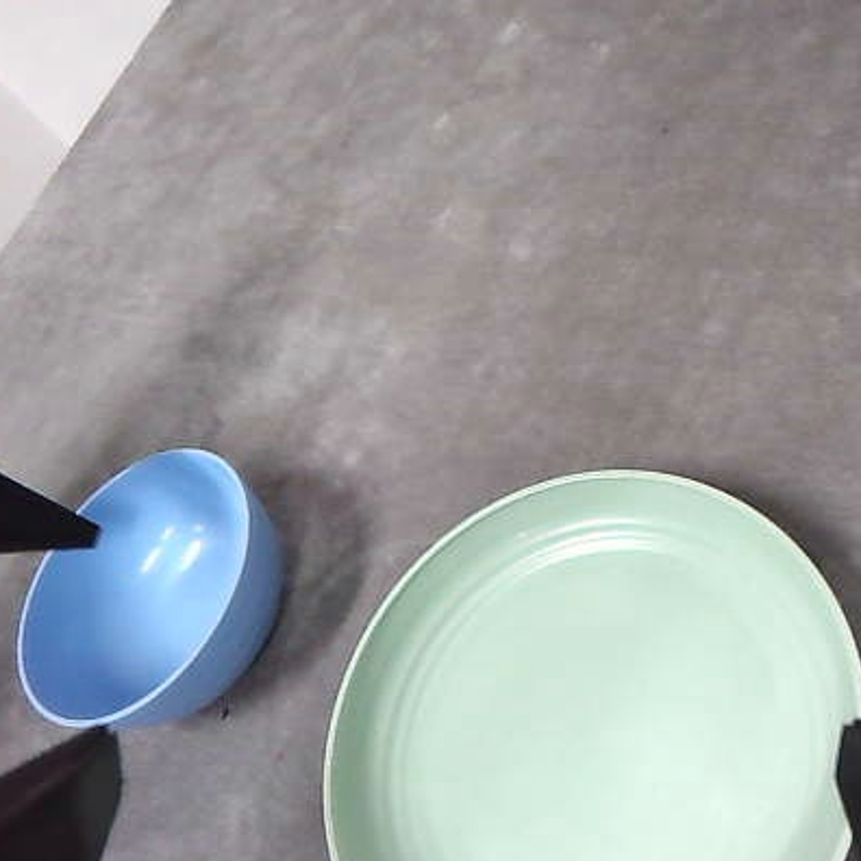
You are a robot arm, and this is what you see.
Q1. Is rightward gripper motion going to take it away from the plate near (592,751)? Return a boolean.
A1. false

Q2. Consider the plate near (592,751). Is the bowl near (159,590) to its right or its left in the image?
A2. left

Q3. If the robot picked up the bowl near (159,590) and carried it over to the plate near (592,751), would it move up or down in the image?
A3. down

